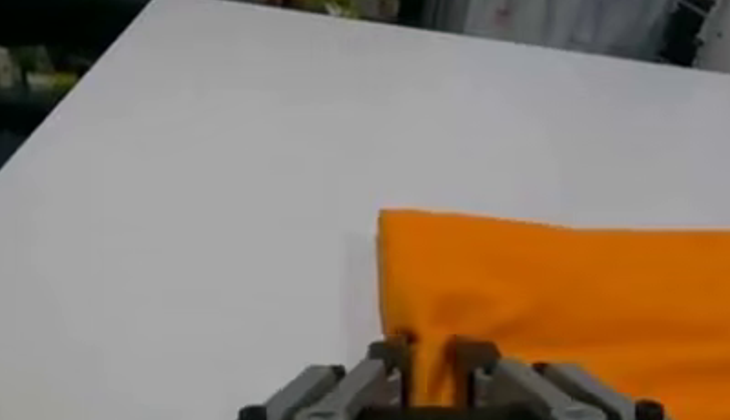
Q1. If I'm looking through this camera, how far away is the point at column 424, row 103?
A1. Depth: 45.3 centimeters.

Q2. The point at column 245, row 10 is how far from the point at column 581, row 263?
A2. Around 41.1 centimeters.

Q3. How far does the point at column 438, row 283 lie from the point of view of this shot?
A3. Its depth is about 27.0 centimeters.

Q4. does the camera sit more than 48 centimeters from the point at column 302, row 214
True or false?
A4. False

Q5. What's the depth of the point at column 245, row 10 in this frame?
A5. Estimated at 56.6 centimeters.

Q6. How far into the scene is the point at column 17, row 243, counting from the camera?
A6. 26.6 centimeters or so.

